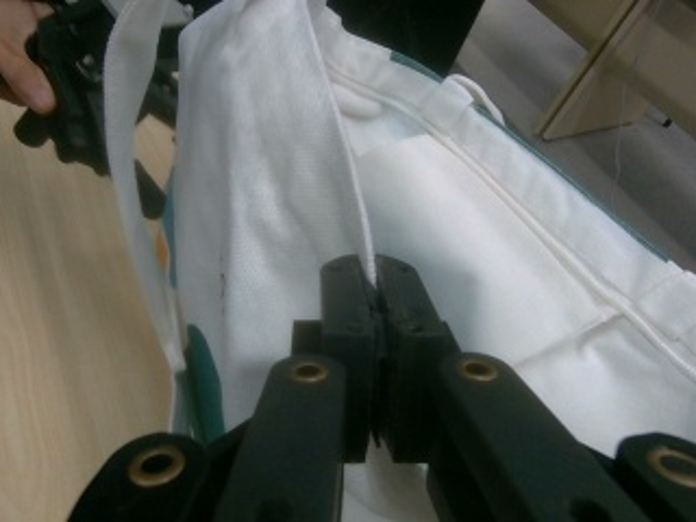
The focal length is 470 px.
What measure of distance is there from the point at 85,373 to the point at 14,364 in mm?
50

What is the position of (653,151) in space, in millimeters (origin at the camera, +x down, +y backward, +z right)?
(-437, -1943, 1210)

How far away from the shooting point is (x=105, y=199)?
0.420 meters

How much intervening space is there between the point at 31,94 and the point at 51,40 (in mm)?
34

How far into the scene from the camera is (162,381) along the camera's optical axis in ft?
1.129

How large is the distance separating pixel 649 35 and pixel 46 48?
1747 millimetres

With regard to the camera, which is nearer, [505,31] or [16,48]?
[16,48]

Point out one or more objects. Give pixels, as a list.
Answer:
- white bag fabric [466, 218]

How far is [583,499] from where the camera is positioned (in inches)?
1.97

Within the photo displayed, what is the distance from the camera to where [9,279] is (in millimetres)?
356

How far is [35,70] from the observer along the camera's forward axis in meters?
0.268

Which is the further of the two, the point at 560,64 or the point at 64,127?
the point at 560,64

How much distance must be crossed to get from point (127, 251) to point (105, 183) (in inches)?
3.17

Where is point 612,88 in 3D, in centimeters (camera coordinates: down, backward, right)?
(-61.0, -171.4, 92.7)

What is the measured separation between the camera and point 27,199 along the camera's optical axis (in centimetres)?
39.9

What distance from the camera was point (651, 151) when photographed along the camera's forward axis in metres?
1.941

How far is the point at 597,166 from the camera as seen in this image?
1796 mm

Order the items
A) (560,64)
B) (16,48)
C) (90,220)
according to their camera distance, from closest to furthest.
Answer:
(16,48)
(90,220)
(560,64)
